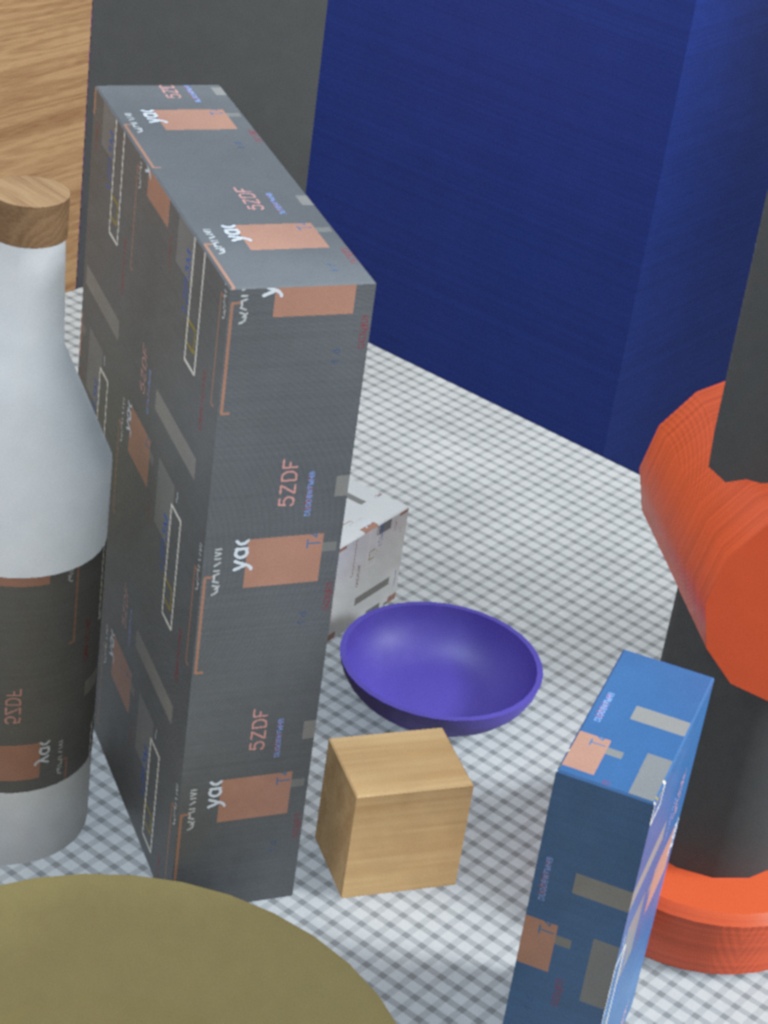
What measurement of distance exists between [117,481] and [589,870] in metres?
0.294

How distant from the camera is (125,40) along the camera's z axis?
432.1 cm

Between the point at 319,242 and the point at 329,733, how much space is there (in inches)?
12.38

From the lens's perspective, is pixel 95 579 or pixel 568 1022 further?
pixel 95 579

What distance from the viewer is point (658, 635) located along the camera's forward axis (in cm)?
115.8

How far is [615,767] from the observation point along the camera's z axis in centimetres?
76.3

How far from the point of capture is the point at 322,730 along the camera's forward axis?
1046 millimetres

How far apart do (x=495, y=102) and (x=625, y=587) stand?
3.636ft

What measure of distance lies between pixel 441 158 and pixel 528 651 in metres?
1.271

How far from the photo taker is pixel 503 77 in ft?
7.167

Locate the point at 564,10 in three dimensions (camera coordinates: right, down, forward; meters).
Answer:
(0.178, -0.496, 2.110)

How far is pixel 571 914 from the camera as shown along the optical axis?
78.4 cm

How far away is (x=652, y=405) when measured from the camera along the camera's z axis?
7.570 ft

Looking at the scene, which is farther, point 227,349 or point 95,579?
point 95,579

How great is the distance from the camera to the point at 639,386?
7.424ft

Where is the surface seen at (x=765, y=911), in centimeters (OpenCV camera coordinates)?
(16.4, 17.2, 91.7)

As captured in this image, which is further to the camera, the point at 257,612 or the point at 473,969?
the point at 473,969
